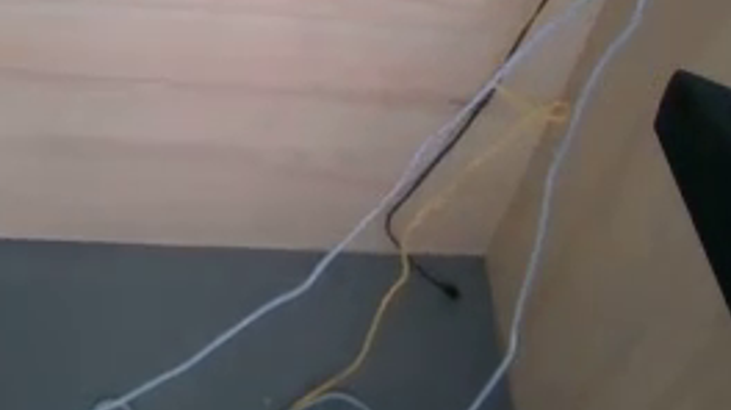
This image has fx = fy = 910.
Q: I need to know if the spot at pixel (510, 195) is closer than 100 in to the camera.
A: yes
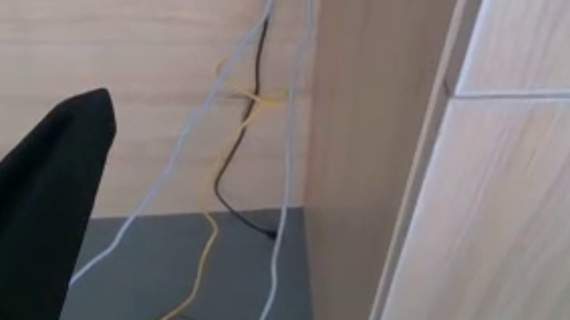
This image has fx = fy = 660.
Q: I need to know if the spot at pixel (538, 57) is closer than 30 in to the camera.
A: yes
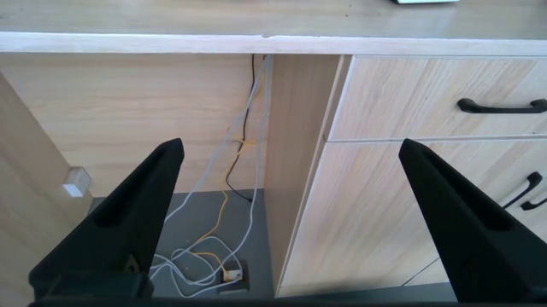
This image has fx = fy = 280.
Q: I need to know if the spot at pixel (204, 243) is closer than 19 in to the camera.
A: no
